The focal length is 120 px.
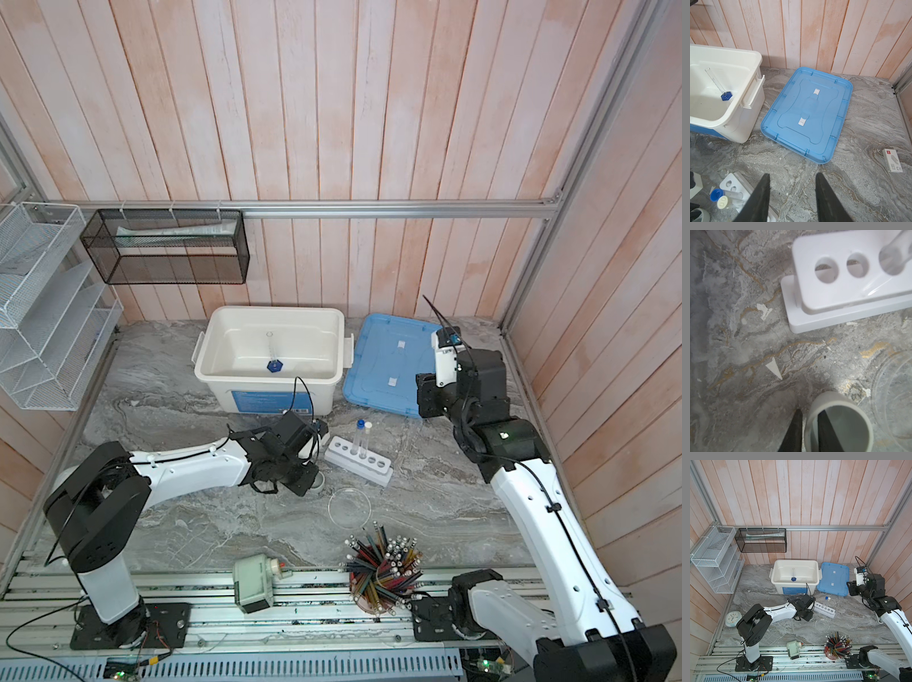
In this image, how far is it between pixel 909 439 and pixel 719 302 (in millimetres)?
223

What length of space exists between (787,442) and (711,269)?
5.27 inches

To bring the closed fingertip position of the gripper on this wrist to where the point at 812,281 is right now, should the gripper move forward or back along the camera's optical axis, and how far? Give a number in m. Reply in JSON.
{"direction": "back", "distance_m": 0.026}

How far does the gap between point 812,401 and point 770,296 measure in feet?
0.320

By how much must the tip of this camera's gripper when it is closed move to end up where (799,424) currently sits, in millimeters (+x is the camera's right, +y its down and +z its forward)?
(-7, -5, -16)

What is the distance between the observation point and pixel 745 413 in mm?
111

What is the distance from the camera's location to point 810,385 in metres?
0.115

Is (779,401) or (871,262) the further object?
(779,401)

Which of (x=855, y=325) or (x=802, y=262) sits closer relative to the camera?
(x=802, y=262)

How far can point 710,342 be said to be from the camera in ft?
0.363

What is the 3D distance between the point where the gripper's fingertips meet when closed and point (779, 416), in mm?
34

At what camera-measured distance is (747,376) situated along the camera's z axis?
0.112 meters

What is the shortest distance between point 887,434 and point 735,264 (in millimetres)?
209

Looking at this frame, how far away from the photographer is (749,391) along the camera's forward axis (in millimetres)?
112

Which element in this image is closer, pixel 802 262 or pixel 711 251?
pixel 802 262

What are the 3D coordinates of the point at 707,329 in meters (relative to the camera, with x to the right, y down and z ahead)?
(-0.078, -0.009, 0.111)

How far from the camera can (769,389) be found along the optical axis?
113 mm

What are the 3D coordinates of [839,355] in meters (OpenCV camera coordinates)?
(0.037, 0.014, 0.117)

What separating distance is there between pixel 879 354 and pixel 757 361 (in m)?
0.117

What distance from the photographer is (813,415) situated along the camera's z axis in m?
0.081

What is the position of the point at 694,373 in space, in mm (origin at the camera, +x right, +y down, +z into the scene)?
(-89, 26, 110)

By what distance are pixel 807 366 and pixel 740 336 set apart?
0.212 feet

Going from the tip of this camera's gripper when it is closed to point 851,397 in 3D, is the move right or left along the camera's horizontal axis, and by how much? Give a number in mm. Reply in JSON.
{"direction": "right", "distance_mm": 43}

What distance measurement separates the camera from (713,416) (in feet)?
0.361

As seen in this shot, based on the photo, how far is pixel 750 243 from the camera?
0.113m
